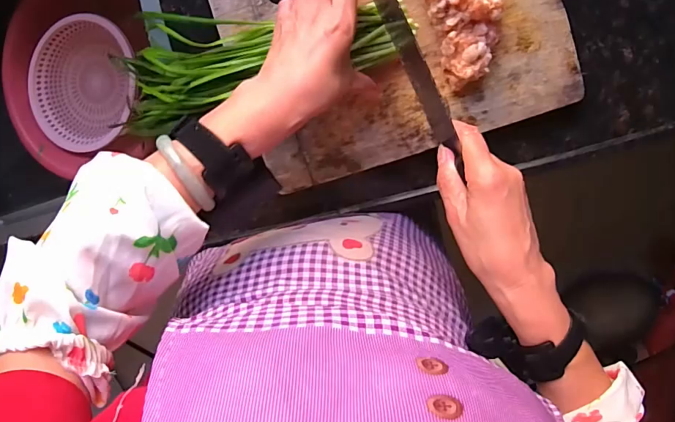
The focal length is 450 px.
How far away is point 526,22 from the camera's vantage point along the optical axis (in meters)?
0.390

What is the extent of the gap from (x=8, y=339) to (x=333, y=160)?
0.336 meters

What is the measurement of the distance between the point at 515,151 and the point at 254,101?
0.954 ft

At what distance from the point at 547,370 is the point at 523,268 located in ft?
0.289

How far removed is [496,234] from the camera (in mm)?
305

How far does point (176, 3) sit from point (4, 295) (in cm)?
33.8

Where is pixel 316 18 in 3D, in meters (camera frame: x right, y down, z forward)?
(-0.017, -0.150, 0.328)

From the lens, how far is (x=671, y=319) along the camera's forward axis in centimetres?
101.1

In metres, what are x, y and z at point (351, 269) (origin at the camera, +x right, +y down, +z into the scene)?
(0.011, 0.048, 0.369)

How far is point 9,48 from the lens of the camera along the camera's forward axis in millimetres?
517

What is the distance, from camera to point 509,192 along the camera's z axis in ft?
1.005

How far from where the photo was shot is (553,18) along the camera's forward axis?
0.387 m

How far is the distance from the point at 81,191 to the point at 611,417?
0.426 metres

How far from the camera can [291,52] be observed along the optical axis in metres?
0.325

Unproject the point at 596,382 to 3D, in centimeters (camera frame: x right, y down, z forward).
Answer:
(20.8, 14.5, 30.4)

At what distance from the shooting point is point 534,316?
30.2cm

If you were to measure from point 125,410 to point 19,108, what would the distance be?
603mm

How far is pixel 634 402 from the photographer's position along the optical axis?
0.958 feet
